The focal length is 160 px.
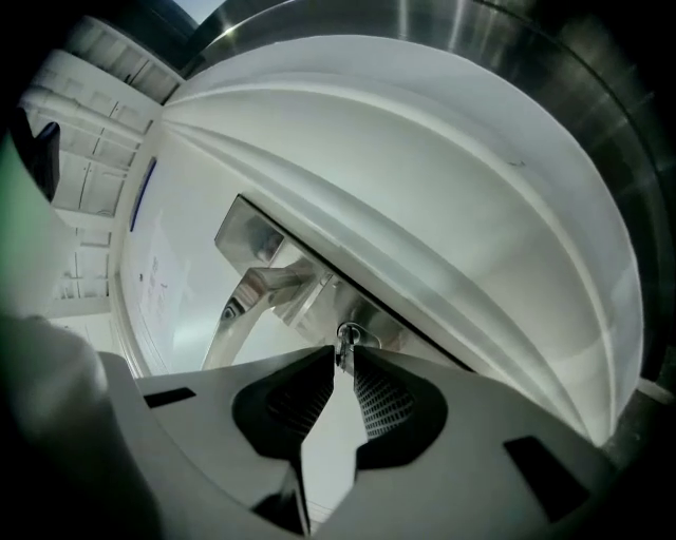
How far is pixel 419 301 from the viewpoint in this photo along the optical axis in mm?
96

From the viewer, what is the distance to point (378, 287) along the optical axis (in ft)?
0.42

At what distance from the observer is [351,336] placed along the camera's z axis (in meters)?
0.13

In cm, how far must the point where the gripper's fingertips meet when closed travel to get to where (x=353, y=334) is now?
2.6

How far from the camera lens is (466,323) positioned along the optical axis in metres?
0.09

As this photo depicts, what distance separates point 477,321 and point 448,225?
0.219ft

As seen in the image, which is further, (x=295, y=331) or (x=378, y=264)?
(x=295, y=331)

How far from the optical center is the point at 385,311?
0.12 m

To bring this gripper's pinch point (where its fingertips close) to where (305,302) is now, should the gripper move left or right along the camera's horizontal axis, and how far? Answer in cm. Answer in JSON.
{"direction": "left", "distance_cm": 2.2}

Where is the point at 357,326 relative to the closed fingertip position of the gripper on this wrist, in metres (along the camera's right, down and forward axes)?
(0.021, -0.007, 0.018)

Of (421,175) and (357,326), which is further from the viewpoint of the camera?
(357,326)

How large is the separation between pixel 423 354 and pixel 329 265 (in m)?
0.11

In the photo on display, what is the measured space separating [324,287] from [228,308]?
0.238 feet

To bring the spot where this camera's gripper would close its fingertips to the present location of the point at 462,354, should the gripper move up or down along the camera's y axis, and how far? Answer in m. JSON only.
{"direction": "down", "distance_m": 0.020}

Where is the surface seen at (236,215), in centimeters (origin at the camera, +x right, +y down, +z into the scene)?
(-12.1, -6.3, 16.1)

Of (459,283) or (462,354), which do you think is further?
(462,354)

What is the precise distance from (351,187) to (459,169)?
6.8 centimetres

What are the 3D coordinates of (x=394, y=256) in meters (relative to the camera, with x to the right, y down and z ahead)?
(0.034, -0.008, 0.097)

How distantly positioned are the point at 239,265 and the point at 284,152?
125mm

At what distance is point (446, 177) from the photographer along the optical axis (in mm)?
74

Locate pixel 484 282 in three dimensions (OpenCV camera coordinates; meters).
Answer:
(0.089, 0.008, 0.079)

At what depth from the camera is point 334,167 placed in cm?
9.8

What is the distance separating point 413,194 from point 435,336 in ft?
0.36

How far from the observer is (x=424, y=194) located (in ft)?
0.27

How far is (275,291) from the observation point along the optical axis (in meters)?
0.10
